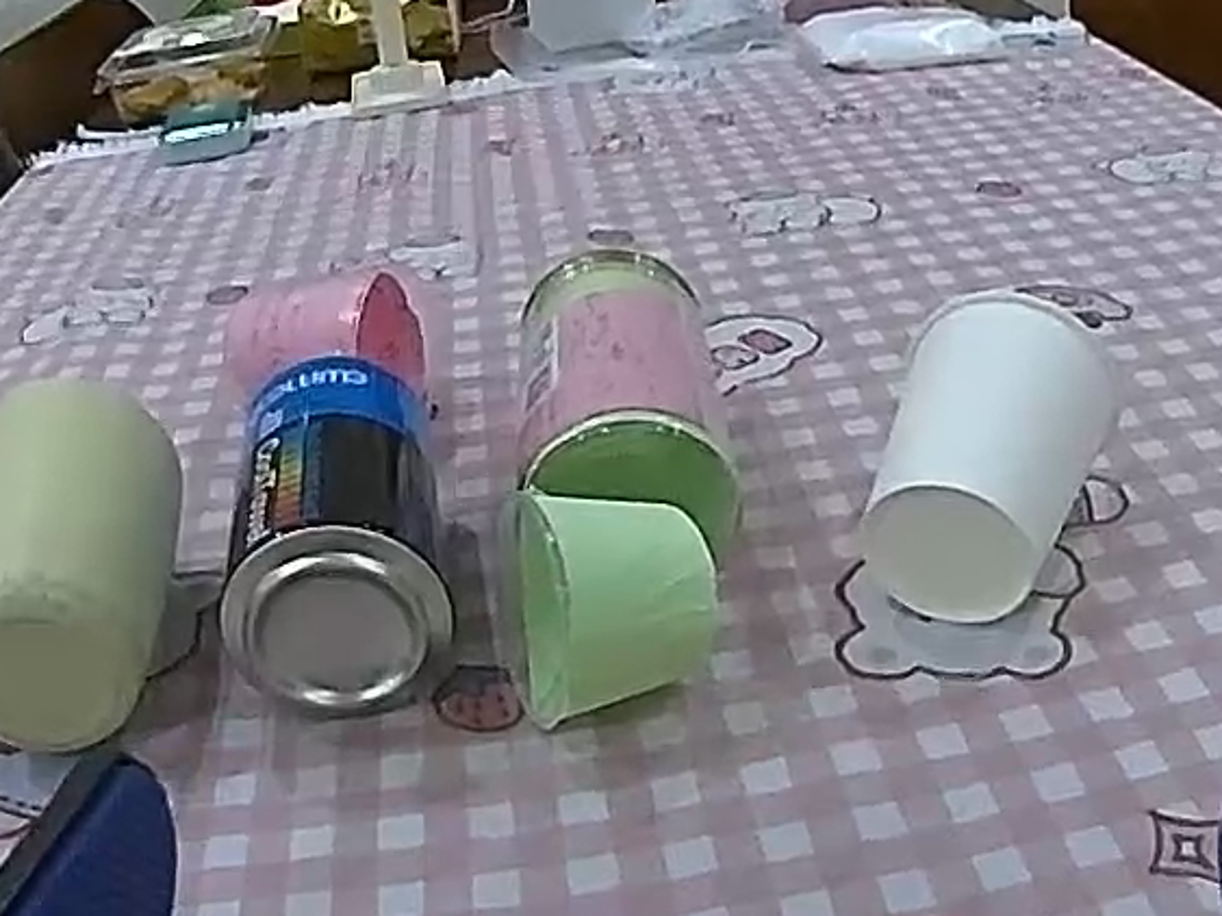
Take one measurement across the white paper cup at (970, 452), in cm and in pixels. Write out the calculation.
Real size ≈ 5.7 cm
Edge pixels: (898, 417), (1073, 503)
Apparent size = √((1073 − 898)² + (503 − 417)²) = 195 px
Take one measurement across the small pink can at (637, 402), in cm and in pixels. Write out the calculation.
Real size ≈ 5.9 cm
Edge pixels: (524, 402), (719, 402)
Apparent size = 719 − 524 = 195 px
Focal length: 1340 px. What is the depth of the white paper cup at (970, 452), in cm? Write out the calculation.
Depth = focal length × real size / apparent size = 1340 × 5.7 / 195 = 39.2 cm
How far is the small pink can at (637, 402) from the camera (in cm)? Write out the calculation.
Depth = focal length × real size / apparent size = 1340 × 5.9 / 195 = 40.5 cm
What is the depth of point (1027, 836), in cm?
30.8
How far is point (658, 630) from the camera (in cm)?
34.1
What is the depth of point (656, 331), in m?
0.43
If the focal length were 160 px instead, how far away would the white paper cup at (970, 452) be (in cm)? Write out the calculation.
Depth = focal length × real size / apparent size = 160 × 5.7 / 195 = 4.7 cm
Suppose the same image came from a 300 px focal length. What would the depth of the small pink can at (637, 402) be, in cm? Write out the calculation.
Depth = focal length × real size / apparent size = 300 × 5.9 / 195 = 9.1 cm
